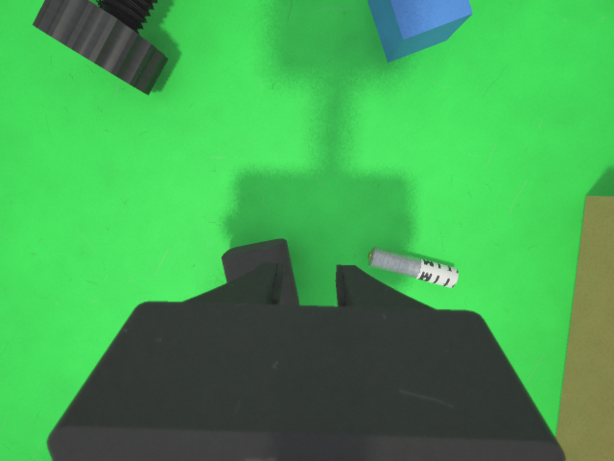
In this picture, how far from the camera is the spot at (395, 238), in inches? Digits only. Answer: 8
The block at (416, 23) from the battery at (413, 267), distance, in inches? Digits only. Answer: 4
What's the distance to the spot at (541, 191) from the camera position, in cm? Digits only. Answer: 20
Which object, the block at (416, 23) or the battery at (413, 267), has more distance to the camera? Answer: battery
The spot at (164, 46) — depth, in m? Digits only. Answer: 0.19
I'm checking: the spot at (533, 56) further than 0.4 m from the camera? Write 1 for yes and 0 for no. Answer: 0
